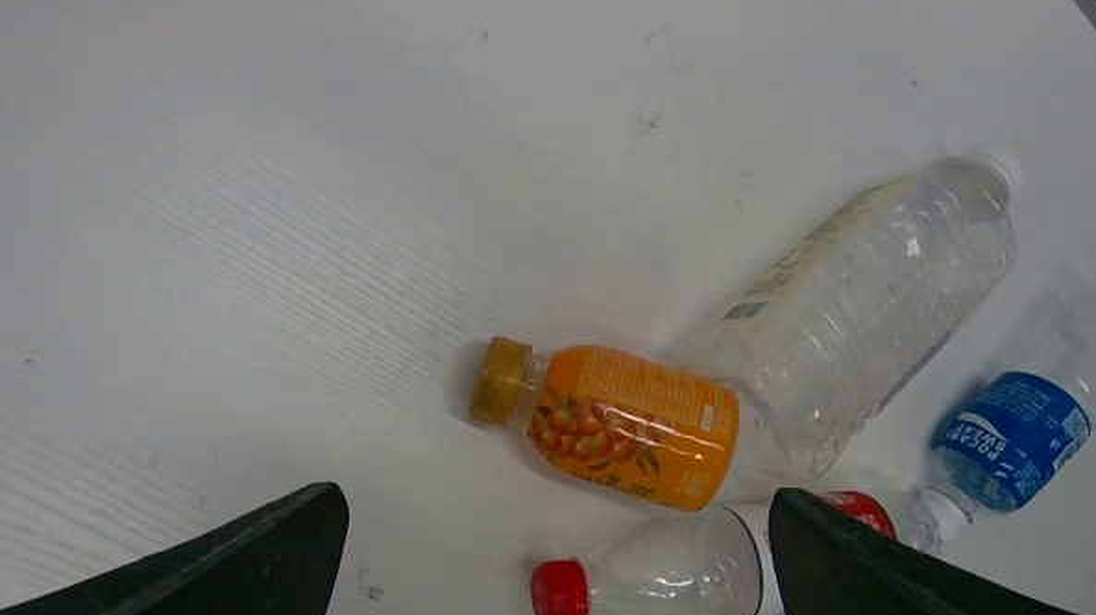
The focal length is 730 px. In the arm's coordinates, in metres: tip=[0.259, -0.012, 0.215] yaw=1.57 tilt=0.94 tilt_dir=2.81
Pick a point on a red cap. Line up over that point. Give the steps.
Red cap: at (560, 580)
Where the gripper would land: (395, 447)
Gap right in the picture ≈ 0.067 m
Gap up in the picture ≈ -0.059 m
Picture right, in the arm's axes = (cos(yaw), sin(yaw)) = (cos(1.57), sin(1.57)) = (0.001, 1.000)
Picture up, in the arm's axes = (-sin(yaw), cos(yaw)) = (-1.000, 0.001)
Move = gap right · picture right + gap up · picture up = 0.067 · (0.001, 1.000) + (-0.059) · (-1.000, 0.001) = (0.059, 0.067) m
Goal = tip + move = (0.259, -0.012) + (0.059, 0.067) = (0.318, 0.055) m
Length of the move = √(0.059² + 0.067²) = 0.089 m
Lined up before the move (within 0.02 m)? 0.089 ≥ 0.02, so no
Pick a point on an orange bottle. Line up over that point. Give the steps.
Orange bottle: at (642, 429)
Where the gripper would land: (395, 447)
Gap right in the picture ≈ 0.093 m
Gap up in the picture ≈ 0.010 m
Picture right, in the arm's axes = (cos(yaw), sin(yaw)) = (cos(1.57), sin(1.57)) = (0.001, 1.000)
Picture up, in the arm's axes = (-sin(yaw), cos(yaw)) = (-1.000, 0.001)
Move = gap right · picture right + gap up · picture up = 0.093 · (0.001, 1.000) + 0.010 · (-1.000, 0.001) = (-0.010, 0.093) m
Goal = tip + move = (0.259, -0.012) + (-0.010, 0.093) = (0.249, 0.081) m
Length of the move = √((-0.010)² + 0.093²) = 0.094 m
Lined up before the move (within 0.02 m)? 0.094 ≥ 0.02, so no
